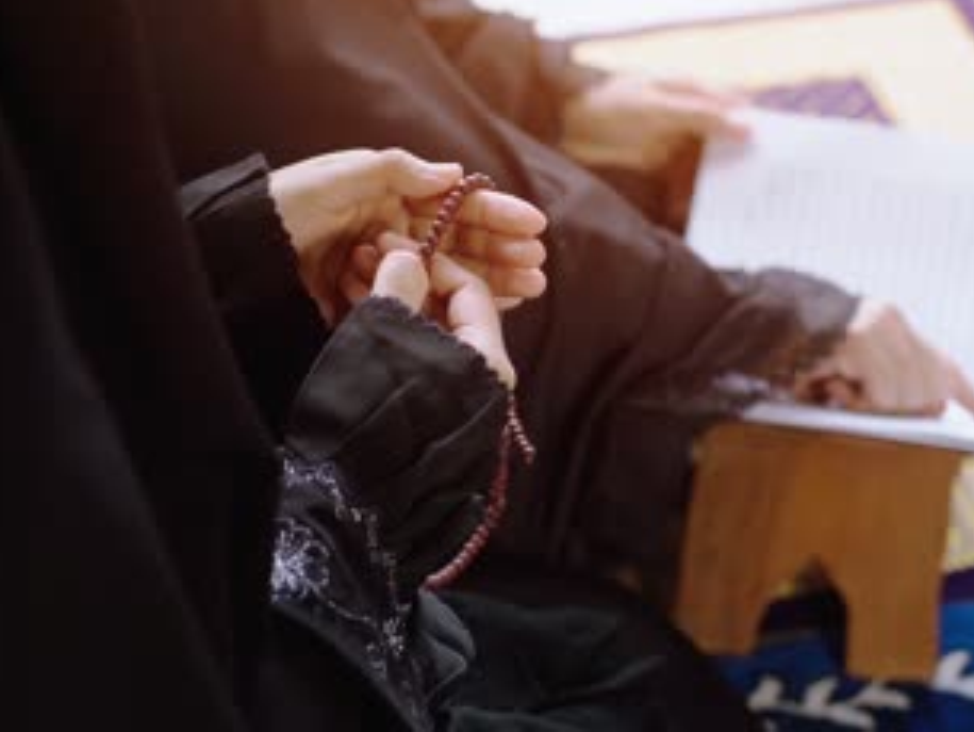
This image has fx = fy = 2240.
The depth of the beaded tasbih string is 1.16 meters.
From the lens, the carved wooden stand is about 1.46 meters away.
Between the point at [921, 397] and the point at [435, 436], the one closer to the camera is the point at [435, 436].
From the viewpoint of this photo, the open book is 1.45 meters away.
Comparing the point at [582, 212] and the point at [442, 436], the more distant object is the point at [582, 212].
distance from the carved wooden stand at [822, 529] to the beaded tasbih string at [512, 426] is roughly 0.37 meters
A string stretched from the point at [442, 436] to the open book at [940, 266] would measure 0.54 meters.
